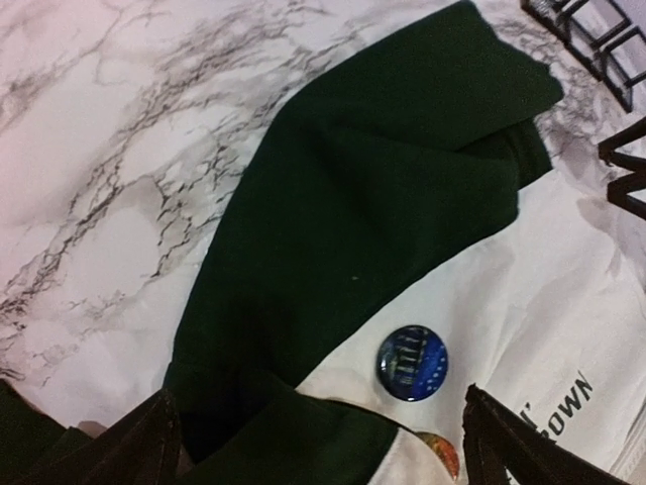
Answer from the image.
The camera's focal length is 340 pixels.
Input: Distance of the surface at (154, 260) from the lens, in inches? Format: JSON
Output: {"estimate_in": 6.5}
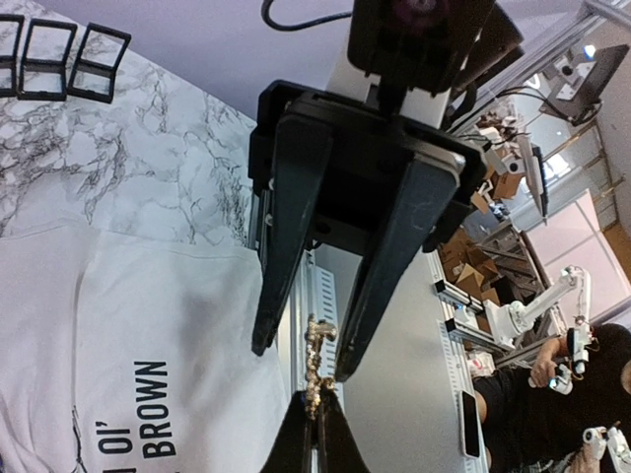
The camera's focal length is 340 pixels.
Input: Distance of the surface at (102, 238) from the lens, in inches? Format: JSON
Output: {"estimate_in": 11.6}
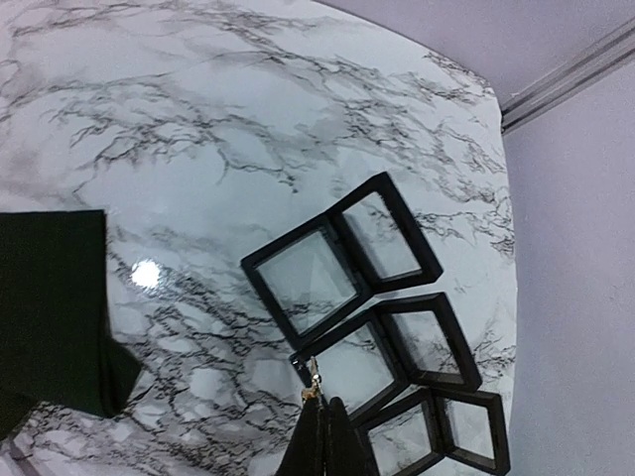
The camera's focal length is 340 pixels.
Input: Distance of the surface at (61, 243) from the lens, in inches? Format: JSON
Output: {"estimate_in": 6.7}
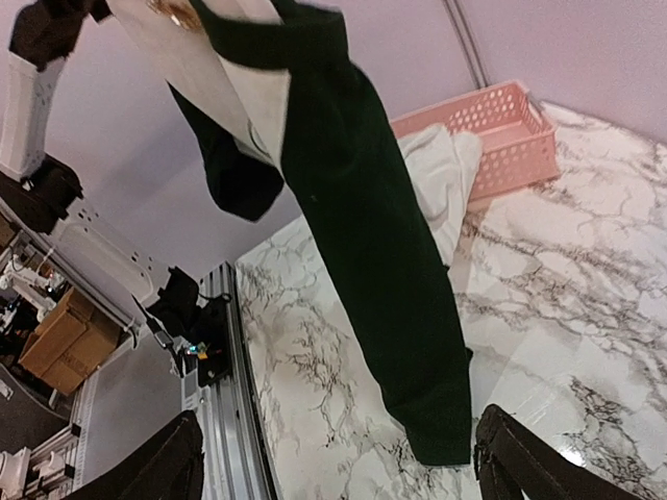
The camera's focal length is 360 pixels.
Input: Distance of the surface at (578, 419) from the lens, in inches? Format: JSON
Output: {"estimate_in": 9.4}
